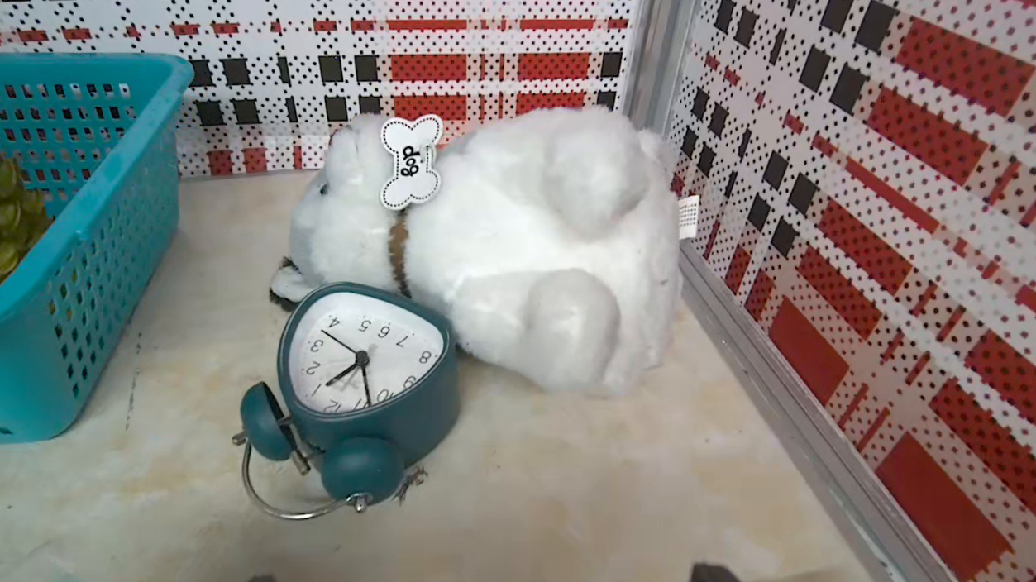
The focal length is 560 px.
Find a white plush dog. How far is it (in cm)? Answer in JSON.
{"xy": [541, 244], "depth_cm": 27.2}
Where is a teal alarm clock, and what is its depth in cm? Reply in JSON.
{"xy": [362, 362], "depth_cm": 27.1}
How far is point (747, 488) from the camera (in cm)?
28.7
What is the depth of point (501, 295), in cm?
26.9
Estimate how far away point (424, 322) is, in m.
0.286
